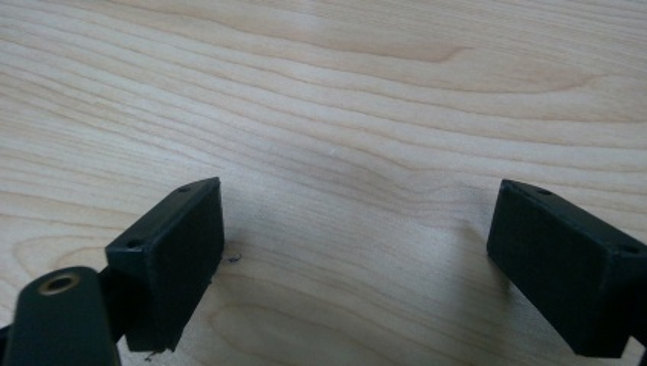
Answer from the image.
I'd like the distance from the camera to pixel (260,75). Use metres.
0.135
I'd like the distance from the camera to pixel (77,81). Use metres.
0.135
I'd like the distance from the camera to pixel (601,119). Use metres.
0.125
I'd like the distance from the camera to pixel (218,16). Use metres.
0.153
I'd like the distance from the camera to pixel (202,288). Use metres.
0.078
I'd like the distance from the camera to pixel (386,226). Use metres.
0.106
